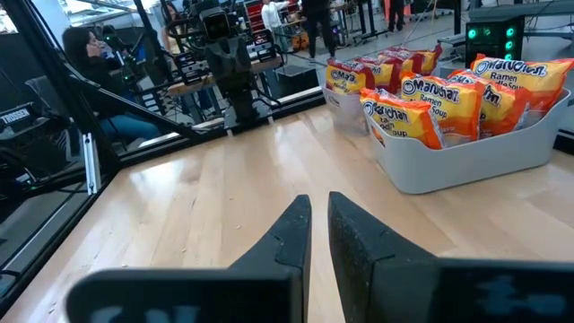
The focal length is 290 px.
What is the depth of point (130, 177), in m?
0.653
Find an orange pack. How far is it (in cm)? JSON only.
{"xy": [350, 76], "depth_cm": 54.4}
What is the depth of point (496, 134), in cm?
33.2
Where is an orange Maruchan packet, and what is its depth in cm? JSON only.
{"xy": [405, 119], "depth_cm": 32.8}
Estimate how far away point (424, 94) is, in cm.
38.0
